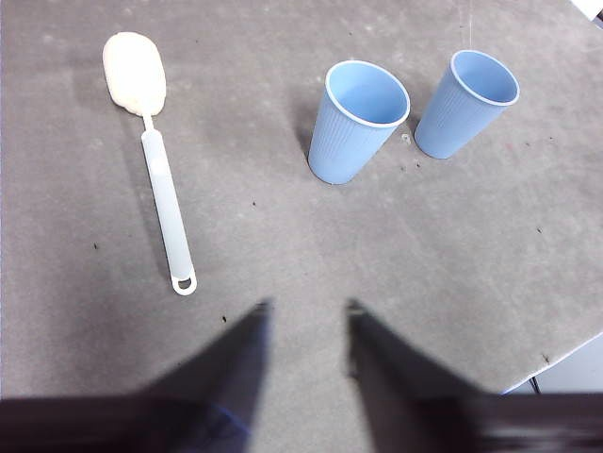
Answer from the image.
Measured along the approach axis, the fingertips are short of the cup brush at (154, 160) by 10.8 inches.
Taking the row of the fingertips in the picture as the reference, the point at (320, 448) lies below it.
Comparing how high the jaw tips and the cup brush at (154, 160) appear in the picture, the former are lower.
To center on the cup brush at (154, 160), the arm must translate left.
